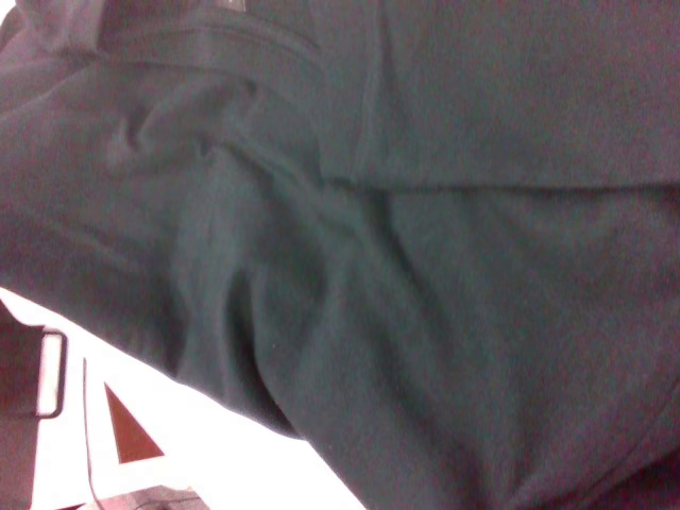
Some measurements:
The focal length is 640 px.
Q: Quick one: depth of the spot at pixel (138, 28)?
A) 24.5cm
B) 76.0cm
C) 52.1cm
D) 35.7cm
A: D)
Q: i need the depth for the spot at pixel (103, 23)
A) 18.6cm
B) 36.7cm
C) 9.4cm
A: B)
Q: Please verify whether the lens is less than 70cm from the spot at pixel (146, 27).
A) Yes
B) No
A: A)
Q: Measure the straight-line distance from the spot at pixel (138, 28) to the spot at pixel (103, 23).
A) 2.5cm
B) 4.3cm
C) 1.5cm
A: A)
